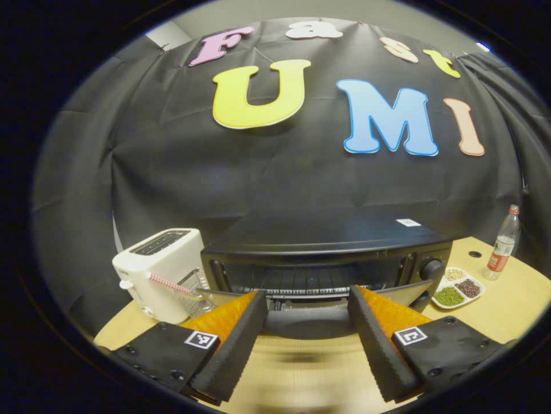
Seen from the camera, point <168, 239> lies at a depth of 37.5 centimeters.
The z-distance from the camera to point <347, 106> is 49.0 centimeters.
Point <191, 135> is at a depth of 54.8 centimeters.
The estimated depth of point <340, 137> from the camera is 51.1 centimeters.
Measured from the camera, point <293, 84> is 48.8 centimeters away.
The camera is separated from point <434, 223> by 49.0 centimeters.
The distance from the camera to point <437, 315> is 19.8 centimeters.
